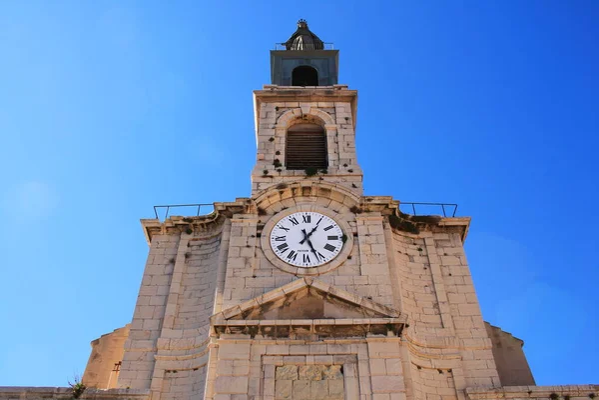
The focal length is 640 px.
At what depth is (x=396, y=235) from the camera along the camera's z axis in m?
16.8

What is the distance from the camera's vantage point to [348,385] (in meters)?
12.6

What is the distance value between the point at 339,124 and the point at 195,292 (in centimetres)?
723

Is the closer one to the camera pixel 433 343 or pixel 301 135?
pixel 433 343

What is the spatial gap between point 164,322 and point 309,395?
4191 millimetres

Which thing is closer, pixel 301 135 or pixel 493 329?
pixel 493 329

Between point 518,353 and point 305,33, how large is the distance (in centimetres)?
1573

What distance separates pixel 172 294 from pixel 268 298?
9.14 feet

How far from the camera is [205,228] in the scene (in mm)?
16984

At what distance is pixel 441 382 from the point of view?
13.8 meters

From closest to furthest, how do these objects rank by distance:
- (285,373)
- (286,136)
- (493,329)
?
(285,373) → (493,329) → (286,136)

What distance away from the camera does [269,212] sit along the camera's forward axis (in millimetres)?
16594

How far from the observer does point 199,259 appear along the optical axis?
16359mm

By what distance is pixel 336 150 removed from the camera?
18.9 meters

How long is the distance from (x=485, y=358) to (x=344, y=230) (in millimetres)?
4429

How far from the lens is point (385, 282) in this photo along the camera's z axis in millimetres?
14727

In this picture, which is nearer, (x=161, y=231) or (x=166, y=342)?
(x=166, y=342)

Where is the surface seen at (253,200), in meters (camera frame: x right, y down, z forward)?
(-1.20, 0.01, 16.59)

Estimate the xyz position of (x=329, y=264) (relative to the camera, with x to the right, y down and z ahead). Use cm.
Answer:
(72, 152, 1518)

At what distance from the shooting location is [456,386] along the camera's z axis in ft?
44.7

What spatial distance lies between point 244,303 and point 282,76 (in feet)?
35.5

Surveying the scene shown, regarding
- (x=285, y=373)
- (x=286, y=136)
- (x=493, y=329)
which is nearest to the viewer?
(x=285, y=373)

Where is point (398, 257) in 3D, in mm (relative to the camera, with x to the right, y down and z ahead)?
(2498, 1444, 16203)
